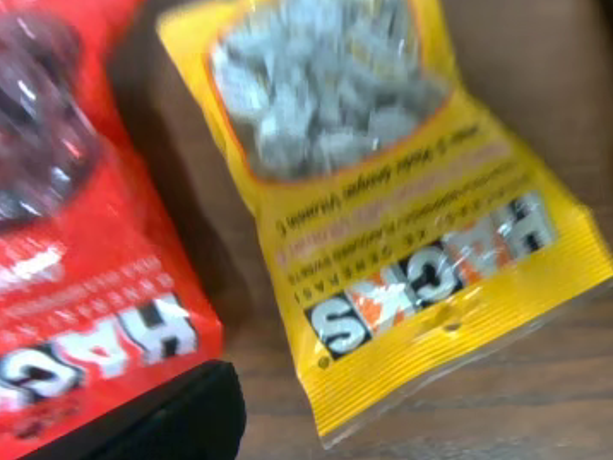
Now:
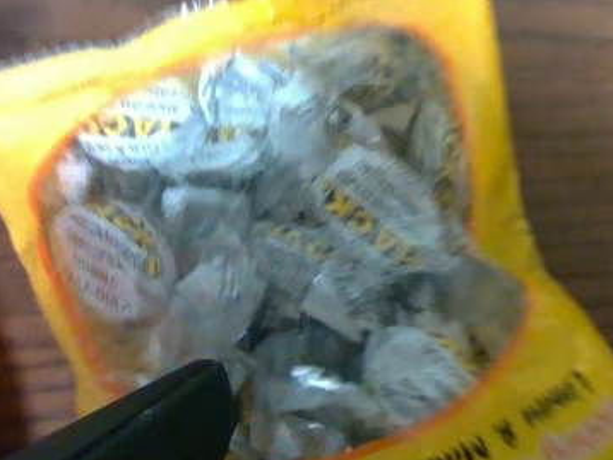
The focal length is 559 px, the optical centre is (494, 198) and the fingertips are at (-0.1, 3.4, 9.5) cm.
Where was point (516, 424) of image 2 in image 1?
[445, 143]
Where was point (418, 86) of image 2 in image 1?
[393, 1]
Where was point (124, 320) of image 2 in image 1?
[251, 117]
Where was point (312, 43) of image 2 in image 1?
out of view
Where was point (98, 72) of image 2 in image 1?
[225, 9]
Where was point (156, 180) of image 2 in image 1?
[260, 53]
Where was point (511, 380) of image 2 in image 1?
[440, 126]
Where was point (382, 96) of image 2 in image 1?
[374, 7]
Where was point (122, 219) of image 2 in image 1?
[245, 71]
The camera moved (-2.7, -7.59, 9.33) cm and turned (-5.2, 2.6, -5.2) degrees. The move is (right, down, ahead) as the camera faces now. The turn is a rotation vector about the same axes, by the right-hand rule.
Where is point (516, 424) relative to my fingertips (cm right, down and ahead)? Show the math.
Match in image 1: (445, 143)
Lens distortion: small
Without the rotation = (445, 143) rotated by (5.2, -2.6, 5.2) degrees = (426, 85)
Parallax in y = 85 - 424 = -339 px
Pixels from centre = 85 - 198 = -113 px
Depth = (focal length * move down - pixels from centre * move ahead) / parallax = (559 * (-7.59) - (-113) * 9.33) / (-339) = (-4242.81 - (-1054.29)) / (-339) = -3188.52 / (-339) = 9.4 cm
Right of the camera = (x - centre x) * depth / focal length = (516 - 494) * 9.4 / 559 = 0.4 cm
Down from the camera = (y - centre y) * depth / focal length = (424 - 198) * 9.4 / 559 = 3.8 cm
Offset = (right, down, depth) - fingertips = (0.4, 3.8, 9.4) - (-0.1, 3.4, 9.5) = (0.5, 0.4, -0.1) cm
Between the fingers? yes
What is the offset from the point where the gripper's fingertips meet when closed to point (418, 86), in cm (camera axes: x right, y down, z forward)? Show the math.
Match in image 1: (393, 1)
Lens distortion: small
Without the rotation = (393, 1) rotated by (5.2, -2.6, 5.2) degrees = (384, -70)
Parallax in y = -70 - 86 = -156 px
Pixels from centre = -70 - 198 = -268 px
Depth = (focal length * move down - pixels from centre * move ahead) / parallax = (559 * (-7.59) - (-268) * 9.33) / (-156) = (-4242.81 - (-2500.44)) / (-156) = -1742.37 / (-156) = 11.2 cm
Right of the camera = (x - centre x) * depth / focal length = (418 - 494) * 11.2 / 559 = -1.5 cm
Down from the camera = (y - centre y) * depth / focal length = (86 - 198) * 11.2 / 559 = -2.2 cm
Offset = (right, down, depth) - fingertips = (-1.5, -2.2, 11.2) - (-0.1, 3.4, 9.5) = (-1.4, -5.6, 1.7) cm
Between the fingers? no
